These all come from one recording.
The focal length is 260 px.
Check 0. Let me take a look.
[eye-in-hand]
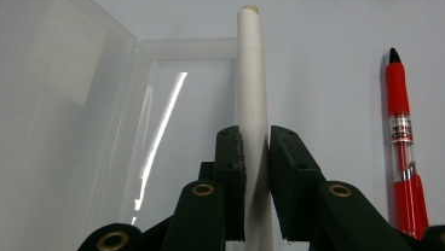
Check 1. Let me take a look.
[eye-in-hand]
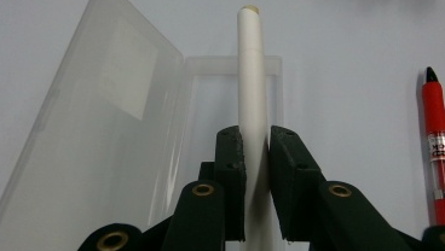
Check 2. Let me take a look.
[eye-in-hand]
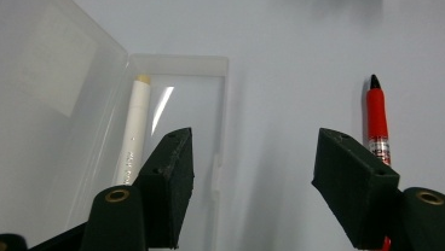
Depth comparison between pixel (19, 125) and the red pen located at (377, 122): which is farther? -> The red pen located at (377, 122).
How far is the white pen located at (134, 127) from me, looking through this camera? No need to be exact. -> About 7 in.
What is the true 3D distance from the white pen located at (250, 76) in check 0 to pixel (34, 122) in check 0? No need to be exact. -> About 4 in.
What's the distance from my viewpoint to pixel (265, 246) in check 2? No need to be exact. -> About 6 in.
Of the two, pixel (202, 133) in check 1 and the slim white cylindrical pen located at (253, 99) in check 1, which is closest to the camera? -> The slim white cylindrical pen located at (253, 99) in check 1.
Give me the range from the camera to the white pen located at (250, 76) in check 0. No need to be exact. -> About 4 in.
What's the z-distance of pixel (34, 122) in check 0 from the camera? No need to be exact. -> About 5 in.
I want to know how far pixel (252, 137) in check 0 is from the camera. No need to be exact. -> About 4 in.
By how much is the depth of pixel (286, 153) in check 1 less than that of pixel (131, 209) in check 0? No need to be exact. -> 3 in.
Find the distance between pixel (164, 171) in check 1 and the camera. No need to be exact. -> About 7 in.
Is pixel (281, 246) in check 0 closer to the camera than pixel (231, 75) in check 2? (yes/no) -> Yes.
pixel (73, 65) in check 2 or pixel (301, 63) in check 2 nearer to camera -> Pixel (73, 65) in check 2.
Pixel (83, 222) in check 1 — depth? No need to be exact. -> About 5 in.
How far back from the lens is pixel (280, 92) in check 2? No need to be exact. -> About 8 in.
